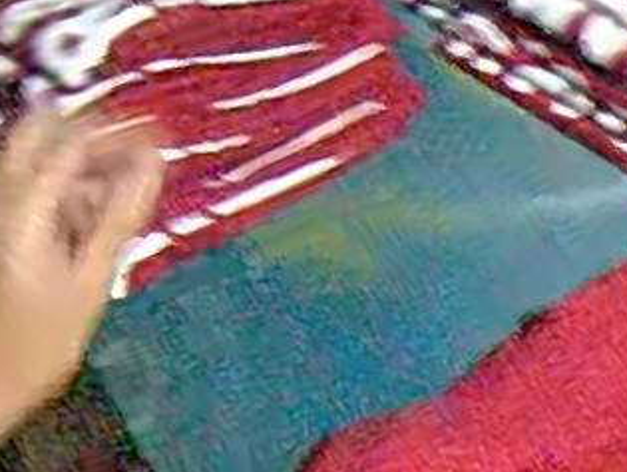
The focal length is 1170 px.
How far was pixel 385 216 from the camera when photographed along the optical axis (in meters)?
0.82

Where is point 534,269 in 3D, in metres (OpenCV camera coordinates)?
(0.165, 0.025, 0.863)

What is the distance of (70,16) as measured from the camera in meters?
0.69

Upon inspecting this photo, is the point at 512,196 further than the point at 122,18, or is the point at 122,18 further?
the point at 512,196

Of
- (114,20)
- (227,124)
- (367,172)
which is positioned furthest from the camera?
(367,172)

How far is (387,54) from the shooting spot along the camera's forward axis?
0.79 m

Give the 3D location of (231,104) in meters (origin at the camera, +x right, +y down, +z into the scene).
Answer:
(-0.051, -0.082, 0.733)

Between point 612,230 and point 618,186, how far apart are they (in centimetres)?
3.8

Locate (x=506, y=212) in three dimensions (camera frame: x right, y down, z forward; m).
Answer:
(0.140, -0.017, 0.841)

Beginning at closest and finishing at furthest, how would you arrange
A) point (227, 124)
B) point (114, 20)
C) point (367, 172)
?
point (114, 20) → point (227, 124) → point (367, 172)

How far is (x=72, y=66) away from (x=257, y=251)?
192 millimetres

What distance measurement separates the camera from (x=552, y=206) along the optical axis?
0.84 metres

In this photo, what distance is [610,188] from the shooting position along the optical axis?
2.712ft

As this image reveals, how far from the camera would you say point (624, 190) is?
2.711 feet

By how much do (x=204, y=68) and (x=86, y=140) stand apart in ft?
0.27

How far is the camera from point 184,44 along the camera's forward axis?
68.5 centimetres

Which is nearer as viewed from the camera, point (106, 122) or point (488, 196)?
point (106, 122)

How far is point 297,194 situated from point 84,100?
6.85 inches

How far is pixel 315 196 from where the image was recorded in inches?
31.63

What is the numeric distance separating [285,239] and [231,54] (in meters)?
0.14

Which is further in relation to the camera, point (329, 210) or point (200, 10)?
point (329, 210)

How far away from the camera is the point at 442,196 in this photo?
83.0cm

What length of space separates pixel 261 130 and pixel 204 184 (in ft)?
0.17
